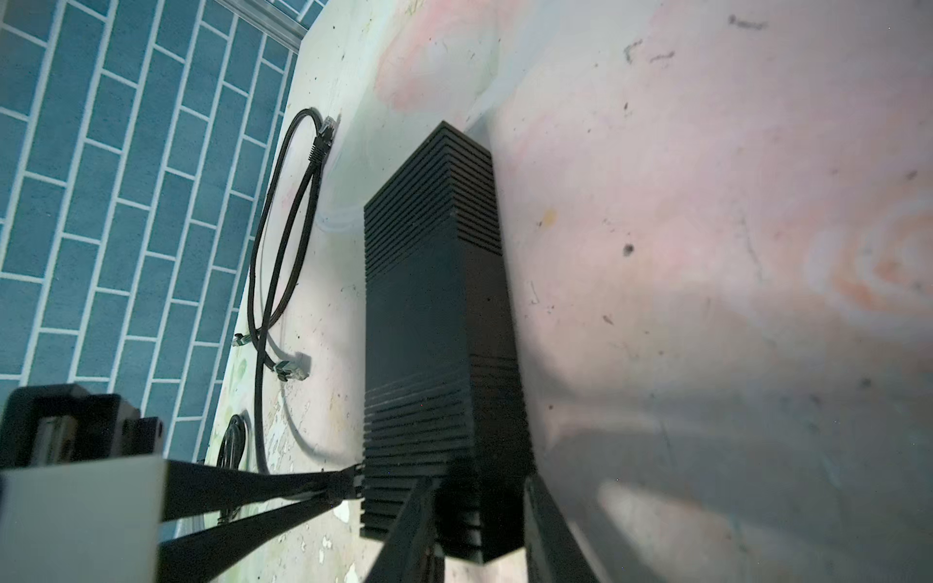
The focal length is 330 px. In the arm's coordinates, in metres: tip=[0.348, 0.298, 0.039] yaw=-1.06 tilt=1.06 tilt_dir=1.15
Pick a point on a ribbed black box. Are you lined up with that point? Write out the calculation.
Ribbed black box: pixel (445, 423)
Spot straight below the gripper: (470, 492)
Offset right in the picture ≈ -0.004 m
Offset up in the picture ≈ 0.017 m
Picture right, in the arm's axes = (cos(yaw), sin(yaw)) = (cos(-1.06), sin(-1.06)) = (0.489, -0.872)
Picture up, in the arm's axes = (-sin(yaw), cos(yaw)) = (0.872, 0.489)
Move = offset right · picture right + offset up · picture up = -0.004 · (0.489, -0.872) + 0.017 · (0.872, 0.489) = (0.013, 0.012) m
Target = tip + move = (0.348, 0.298) + (0.013, 0.012) = (0.361, 0.310) m
Length of the move = √(0.013² + 0.012²) = 0.018 m
Lined up (within 0.02 m)? 0.018 < 0.02, so yes
